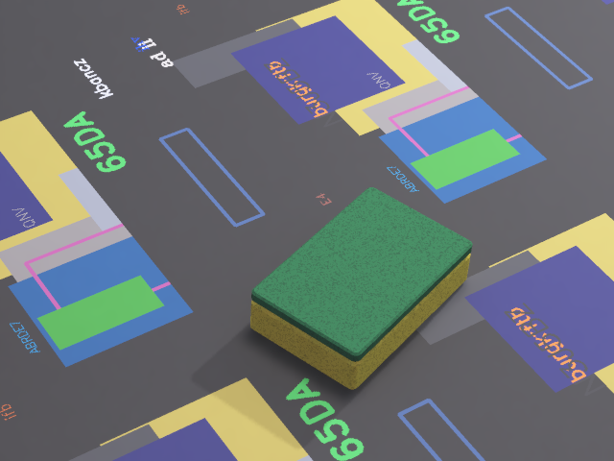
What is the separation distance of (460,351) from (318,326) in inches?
2.85

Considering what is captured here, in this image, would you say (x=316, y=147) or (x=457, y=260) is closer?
(x=457, y=260)

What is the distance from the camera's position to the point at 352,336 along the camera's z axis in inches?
29.46

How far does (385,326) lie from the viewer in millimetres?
754

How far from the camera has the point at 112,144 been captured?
0.869m

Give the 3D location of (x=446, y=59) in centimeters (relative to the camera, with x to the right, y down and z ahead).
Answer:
(7.7, -9.4, 93.4)

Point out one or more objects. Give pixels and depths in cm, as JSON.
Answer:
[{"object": "sponge", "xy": [360, 286], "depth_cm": 77.0}]

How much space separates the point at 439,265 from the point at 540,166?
119 mm

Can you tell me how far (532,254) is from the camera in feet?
2.717

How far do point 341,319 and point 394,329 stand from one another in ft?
0.086

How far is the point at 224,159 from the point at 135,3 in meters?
0.139

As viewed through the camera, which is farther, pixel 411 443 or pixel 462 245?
pixel 462 245

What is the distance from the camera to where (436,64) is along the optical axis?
36.59 inches

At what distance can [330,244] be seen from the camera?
78.9 centimetres

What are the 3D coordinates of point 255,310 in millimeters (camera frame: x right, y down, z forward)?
(-23, 36, 770)

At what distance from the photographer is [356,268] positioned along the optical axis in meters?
0.779

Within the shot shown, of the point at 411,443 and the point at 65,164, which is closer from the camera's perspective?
the point at 411,443

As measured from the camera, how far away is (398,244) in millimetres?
791
